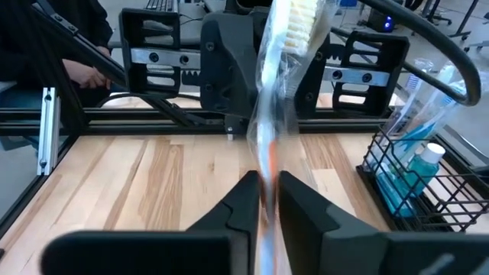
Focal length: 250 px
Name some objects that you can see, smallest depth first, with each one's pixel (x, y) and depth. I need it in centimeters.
blue mouthwash bottle: [399, 205], 33.3 cm
blue mouthwash bottle: [423, 166], 35.2 cm
black wire basket: [408, 200], 35.5 cm

